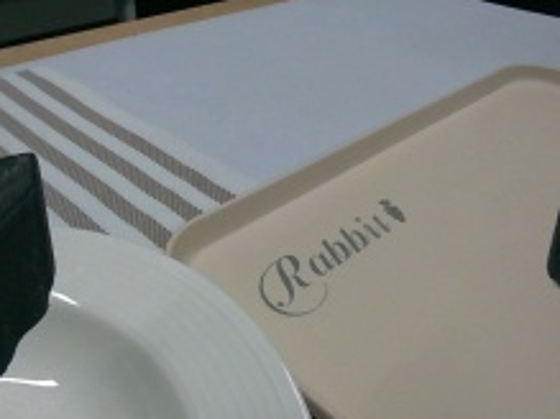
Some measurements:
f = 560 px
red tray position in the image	Not in this picture.
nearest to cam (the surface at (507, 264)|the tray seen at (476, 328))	The tray seen at (476, 328).
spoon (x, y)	Not in the image.
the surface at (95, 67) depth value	44.1 centimeters.
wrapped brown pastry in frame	No.
